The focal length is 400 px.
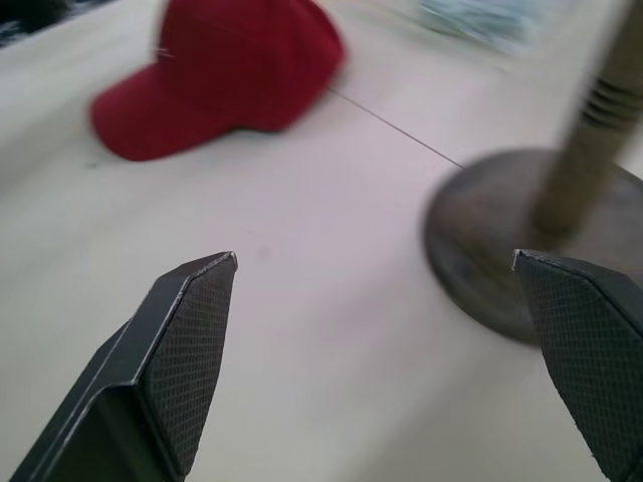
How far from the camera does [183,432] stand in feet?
0.22

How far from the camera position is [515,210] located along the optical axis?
10.36 inches

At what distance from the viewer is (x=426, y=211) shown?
0.28m

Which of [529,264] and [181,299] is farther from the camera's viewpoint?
[529,264]

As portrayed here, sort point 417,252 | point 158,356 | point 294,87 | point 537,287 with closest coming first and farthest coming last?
1. point 158,356
2. point 537,287
3. point 417,252
4. point 294,87

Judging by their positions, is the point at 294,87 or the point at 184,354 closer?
the point at 184,354

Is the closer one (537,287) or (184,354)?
(184,354)

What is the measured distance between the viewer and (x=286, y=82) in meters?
0.36

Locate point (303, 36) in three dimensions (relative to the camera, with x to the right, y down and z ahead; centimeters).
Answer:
(-1.1, -18.7, 36.2)

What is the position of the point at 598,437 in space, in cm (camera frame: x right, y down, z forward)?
(5.1, 3.5, 7.0)

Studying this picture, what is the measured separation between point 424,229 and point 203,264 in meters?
0.21

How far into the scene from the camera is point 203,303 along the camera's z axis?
8.0 cm

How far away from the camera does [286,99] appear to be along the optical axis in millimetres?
360

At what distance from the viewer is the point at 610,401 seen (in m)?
0.07

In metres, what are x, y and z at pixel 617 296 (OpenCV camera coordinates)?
(0.054, 0.010, 0.070)

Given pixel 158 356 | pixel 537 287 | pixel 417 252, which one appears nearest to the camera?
pixel 158 356

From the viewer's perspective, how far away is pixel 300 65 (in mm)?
362

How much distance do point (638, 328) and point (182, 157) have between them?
37.2cm

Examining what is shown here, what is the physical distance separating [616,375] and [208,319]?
75mm

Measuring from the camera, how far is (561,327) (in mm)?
83
